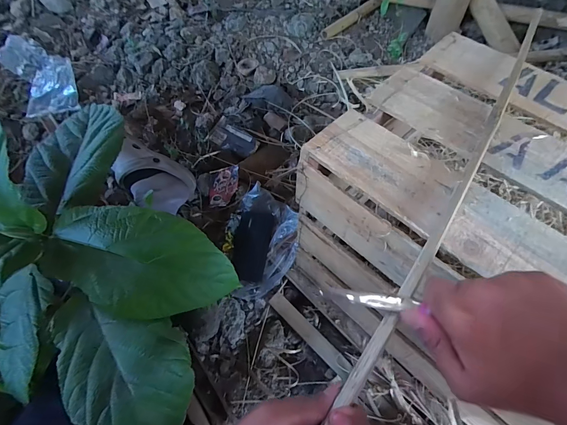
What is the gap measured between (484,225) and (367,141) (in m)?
0.153

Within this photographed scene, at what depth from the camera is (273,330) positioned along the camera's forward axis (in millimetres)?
645

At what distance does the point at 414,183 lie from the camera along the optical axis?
0.352 m

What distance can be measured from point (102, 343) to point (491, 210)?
44.5 centimetres

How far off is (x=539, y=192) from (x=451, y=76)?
0.203m

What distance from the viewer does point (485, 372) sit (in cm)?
21.0

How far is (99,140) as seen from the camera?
1.382 ft

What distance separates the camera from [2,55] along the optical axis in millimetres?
858

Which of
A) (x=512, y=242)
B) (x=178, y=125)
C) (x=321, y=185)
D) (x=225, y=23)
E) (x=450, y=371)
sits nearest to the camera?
(x=450, y=371)

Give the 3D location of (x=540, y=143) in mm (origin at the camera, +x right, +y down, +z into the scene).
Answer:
(299, -81, 375)

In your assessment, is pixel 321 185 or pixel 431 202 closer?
pixel 431 202

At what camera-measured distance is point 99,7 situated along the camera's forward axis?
108.6 centimetres

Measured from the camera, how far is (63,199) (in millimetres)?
371

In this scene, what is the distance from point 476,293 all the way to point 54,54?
4.130 ft

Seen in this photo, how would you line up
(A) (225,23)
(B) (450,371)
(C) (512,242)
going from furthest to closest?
1. (A) (225,23)
2. (C) (512,242)
3. (B) (450,371)

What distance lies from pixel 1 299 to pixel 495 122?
2.004 feet

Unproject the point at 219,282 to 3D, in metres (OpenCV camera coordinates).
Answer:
(-0.081, 0.089, 0.401)

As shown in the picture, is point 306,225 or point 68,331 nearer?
point 68,331

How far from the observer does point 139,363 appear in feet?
1.156

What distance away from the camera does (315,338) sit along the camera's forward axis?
0.634m

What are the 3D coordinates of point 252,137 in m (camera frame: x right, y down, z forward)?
(-0.087, -0.208, 0.871)

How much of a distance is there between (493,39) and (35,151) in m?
1.255

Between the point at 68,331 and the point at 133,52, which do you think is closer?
the point at 68,331
